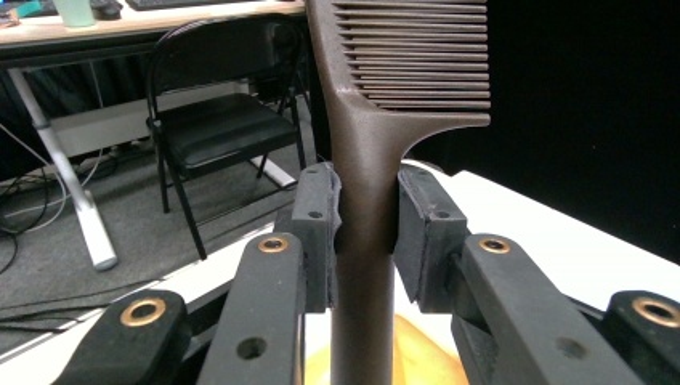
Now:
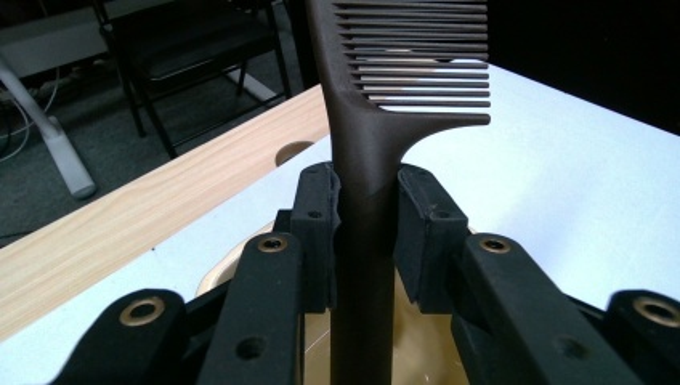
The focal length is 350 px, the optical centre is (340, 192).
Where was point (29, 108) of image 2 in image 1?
[70, 183]
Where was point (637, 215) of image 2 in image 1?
hidden
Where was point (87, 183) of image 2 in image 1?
[110, 255]
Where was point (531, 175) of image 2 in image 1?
hidden
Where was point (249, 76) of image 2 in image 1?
[270, 161]
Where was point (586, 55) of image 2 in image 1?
[577, 160]
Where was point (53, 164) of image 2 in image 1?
[80, 235]
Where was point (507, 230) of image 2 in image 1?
hidden
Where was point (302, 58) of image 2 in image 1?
[319, 149]
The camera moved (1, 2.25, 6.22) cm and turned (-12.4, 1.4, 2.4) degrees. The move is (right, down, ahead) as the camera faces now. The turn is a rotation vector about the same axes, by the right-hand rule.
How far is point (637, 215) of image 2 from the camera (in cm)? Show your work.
Same point in image 1: hidden, so can't triangulate
Depth ≈ 26.2 cm
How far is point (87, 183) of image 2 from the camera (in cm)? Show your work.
Same point in image 1: (110, 255)
Lens distortion: small
With the camera's turn undone = (110, 255) rotated by (12.4, -1.4, -2.4) degrees = (103, 189)
Shift in x = 103 - 87 = 16 px
Pixels from centre = 103 - 340 = -237 px
Depth = (focal length · move right - pixels from centre · move ahead) / shift = (350 · 1 - (-237) · 6.22) / 16 = (350 - (-1474.14)) / 16 = 1824.14 / 16 = 114.0 cm
